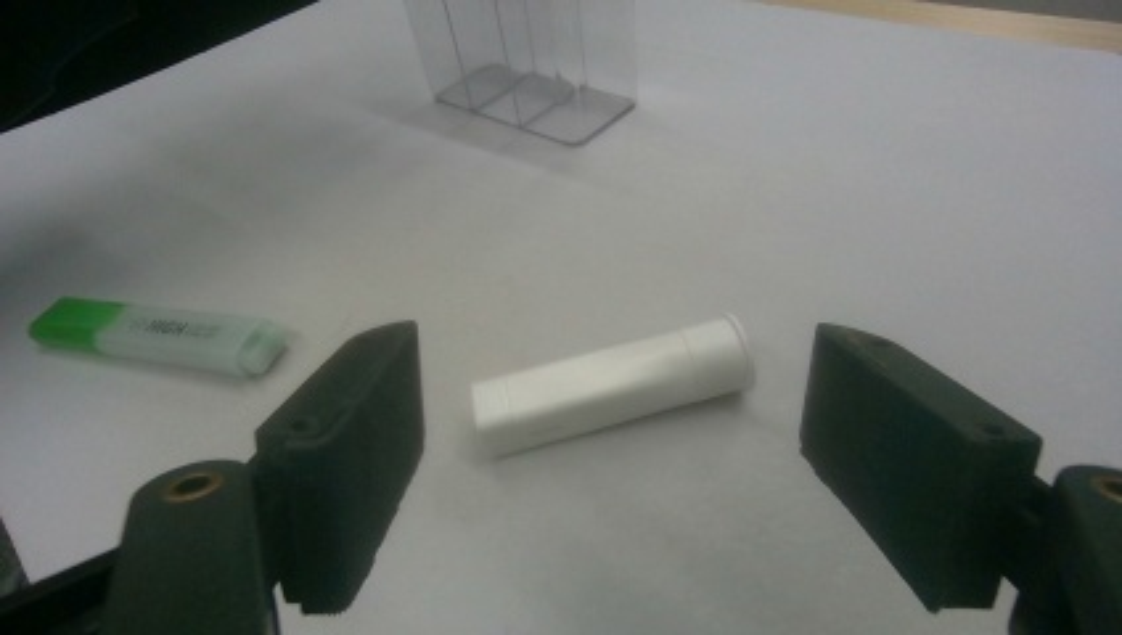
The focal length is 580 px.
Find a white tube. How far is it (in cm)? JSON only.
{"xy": [609, 384], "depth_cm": 18.0}
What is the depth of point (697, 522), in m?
0.168
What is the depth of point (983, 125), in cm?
28.3
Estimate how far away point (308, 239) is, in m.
0.288
